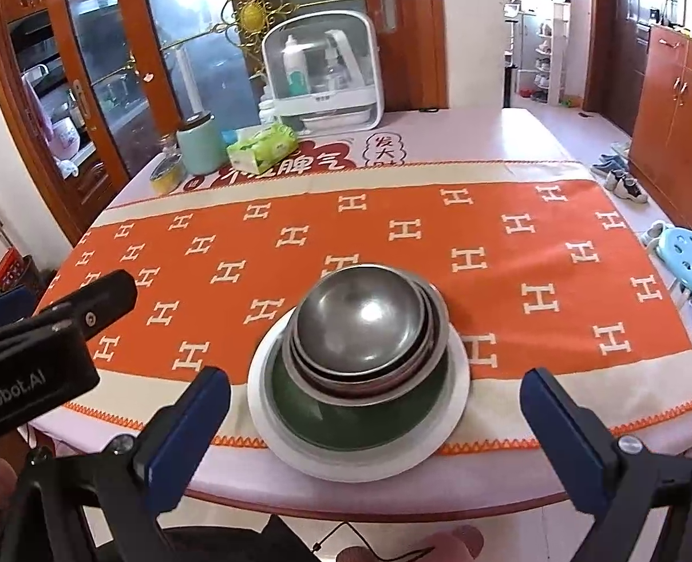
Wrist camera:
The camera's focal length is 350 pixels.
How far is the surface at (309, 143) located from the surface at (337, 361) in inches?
That's roughly 24.7 inches.
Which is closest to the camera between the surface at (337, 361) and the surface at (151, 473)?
That would be the surface at (151, 473).
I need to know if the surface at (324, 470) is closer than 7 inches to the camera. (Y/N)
N.
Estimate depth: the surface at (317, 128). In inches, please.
Looks like 30.3 inches.
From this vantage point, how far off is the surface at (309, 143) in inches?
Roughly 30.1 inches from the viewpoint.
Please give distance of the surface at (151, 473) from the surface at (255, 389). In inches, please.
Close to 11.2 inches.
